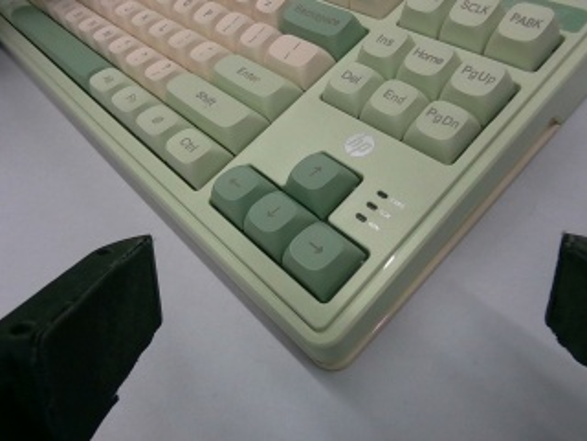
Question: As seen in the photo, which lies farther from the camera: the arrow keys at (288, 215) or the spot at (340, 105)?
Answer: spot at (340, 105)

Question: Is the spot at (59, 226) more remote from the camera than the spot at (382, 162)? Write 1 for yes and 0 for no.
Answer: 1

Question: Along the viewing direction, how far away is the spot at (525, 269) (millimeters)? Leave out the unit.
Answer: 122

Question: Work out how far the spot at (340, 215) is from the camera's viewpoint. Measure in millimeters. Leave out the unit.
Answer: 120

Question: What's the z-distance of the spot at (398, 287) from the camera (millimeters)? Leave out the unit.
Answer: 116

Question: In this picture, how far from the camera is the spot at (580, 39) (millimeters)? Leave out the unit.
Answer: 129

